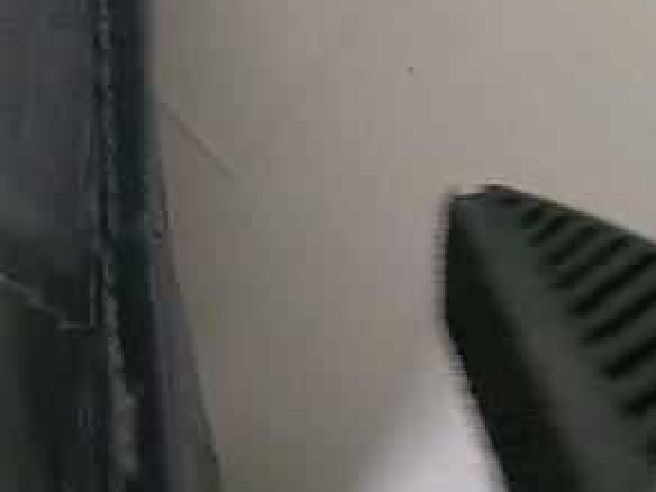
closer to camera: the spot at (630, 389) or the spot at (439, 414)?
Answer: spot at (630, 389)
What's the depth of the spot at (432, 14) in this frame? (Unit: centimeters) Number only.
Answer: 17.1
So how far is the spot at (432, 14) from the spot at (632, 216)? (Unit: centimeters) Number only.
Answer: 5.4
